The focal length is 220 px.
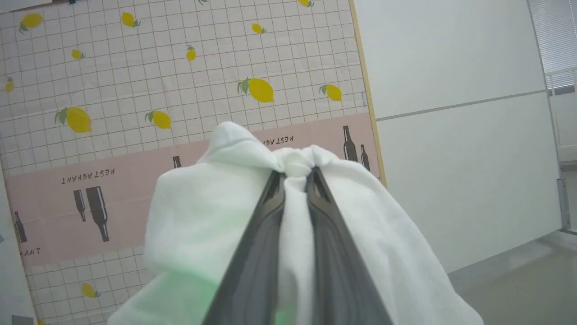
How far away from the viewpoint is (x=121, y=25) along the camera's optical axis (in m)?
0.726

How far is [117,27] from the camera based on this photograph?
0.724m

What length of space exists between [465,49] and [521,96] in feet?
0.982

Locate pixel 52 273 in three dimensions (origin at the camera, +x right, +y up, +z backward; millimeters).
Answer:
(-810, -414, -708)

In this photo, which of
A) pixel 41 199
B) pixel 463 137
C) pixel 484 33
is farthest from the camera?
pixel 463 137

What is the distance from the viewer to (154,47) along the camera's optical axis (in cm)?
74.0

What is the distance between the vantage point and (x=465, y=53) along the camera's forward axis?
80.8 centimetres

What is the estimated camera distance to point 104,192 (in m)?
0.720

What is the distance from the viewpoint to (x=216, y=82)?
2.516ft

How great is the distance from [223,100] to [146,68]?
0.913ft

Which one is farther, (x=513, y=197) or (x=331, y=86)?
(x=513, y=197)

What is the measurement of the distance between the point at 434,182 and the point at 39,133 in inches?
61.64

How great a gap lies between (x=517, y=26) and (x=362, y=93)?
65.8 cm

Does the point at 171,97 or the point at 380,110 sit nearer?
the point at 171,97

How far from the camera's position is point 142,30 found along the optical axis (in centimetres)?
73.5

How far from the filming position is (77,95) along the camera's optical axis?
706 millimetres

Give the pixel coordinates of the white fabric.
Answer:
[203, 225]

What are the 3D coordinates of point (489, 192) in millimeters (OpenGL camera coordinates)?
(1002, -193, -1049)
